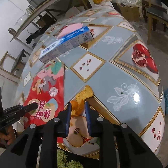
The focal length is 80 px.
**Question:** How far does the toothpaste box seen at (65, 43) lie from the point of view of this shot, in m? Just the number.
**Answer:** 0.220

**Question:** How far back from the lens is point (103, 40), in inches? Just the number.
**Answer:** 7.7

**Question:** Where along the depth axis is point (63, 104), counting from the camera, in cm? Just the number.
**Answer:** 17.0

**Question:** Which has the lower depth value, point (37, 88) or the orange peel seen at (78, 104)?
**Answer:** orange peel seen at (78, 104)

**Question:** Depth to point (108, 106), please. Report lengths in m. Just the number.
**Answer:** 0.130

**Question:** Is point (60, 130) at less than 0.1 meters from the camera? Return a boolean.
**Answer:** true

